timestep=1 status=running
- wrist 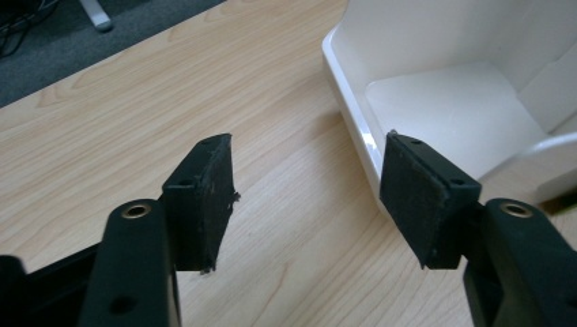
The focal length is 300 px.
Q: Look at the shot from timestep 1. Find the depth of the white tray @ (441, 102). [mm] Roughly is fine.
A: 240
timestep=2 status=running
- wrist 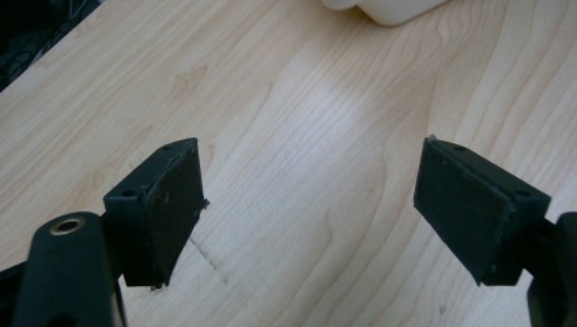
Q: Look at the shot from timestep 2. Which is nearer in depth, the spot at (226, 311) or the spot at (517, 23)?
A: spot at (226, 311)
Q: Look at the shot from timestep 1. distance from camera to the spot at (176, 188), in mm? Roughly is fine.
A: 75
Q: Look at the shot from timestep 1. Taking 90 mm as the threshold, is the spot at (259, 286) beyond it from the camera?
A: yes
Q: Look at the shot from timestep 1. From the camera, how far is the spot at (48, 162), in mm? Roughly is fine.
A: 213
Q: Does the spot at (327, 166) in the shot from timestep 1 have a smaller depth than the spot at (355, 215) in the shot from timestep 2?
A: no
